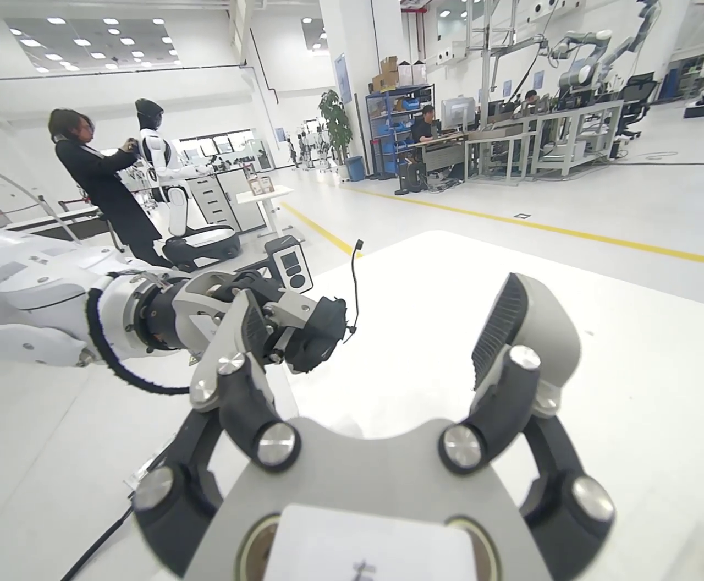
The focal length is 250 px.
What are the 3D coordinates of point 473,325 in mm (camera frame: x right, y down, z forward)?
(175, 93, 425)

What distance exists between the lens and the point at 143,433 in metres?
1.123

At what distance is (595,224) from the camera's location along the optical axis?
2113 mm

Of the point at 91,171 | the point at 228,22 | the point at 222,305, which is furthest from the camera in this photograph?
the point at 228,22

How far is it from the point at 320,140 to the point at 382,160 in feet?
7.080

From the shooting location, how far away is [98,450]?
108.7 cm

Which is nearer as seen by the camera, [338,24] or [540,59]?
[540,59]

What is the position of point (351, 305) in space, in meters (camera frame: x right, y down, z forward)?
(-0.048, 0.074, 0.538)

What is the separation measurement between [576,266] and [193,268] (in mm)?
3554

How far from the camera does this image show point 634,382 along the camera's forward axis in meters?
0.298

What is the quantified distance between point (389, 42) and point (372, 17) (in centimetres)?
46.1

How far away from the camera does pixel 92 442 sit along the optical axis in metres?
1.123

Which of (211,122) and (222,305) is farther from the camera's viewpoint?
(211,122)

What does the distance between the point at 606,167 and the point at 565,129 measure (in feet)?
2.532

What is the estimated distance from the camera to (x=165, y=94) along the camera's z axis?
530.1cm

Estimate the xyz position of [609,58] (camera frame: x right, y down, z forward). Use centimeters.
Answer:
(301.9, -272.3, 311.2)

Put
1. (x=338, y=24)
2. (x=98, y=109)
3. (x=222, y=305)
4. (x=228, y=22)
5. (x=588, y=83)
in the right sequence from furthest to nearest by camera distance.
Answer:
(x=228, y=22)
(x=98, y=109)
(x=338, y=24)
(x=588, y=83)
(x=222, y=305)

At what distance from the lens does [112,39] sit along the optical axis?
479.1 cm

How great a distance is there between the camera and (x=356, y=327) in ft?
1.538

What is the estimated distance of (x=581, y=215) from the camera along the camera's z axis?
7.548 feet

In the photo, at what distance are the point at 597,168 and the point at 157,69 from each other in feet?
27.424

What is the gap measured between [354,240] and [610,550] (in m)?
2.652
